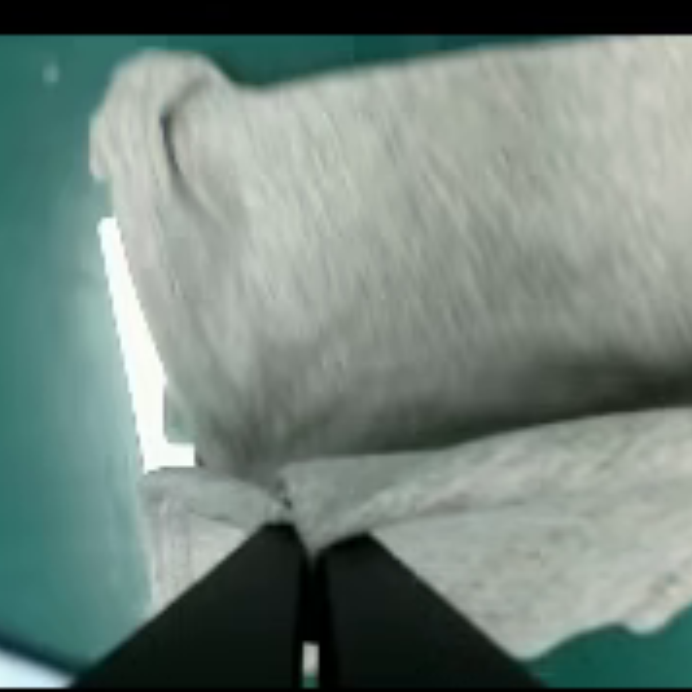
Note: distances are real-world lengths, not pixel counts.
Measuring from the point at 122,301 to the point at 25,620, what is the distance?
103 mm

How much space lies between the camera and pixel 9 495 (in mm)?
281

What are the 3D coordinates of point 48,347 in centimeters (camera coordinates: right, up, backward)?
(-8.9, -0.1, -27.8)

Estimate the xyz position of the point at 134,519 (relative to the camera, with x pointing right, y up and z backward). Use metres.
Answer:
(-0.064, -0.053, -0.281)

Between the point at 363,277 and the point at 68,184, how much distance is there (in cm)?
9.4

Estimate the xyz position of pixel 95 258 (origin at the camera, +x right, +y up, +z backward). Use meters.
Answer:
(-0.074, 0.026, -0.275)

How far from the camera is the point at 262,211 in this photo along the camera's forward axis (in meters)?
0.251

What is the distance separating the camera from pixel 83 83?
10.65 inches

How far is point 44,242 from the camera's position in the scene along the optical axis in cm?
27.4

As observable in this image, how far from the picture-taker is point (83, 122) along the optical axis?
27.1cm

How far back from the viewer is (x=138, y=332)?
0.909 ft

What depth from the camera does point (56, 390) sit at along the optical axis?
27.9cm

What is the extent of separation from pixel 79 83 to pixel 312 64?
2.66 inches

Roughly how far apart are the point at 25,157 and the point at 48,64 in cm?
2.8

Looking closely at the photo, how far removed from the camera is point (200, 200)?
254 millimetres

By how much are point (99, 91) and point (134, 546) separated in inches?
5.33

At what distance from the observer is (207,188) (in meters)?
0.254

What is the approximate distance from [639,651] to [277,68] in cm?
20.4
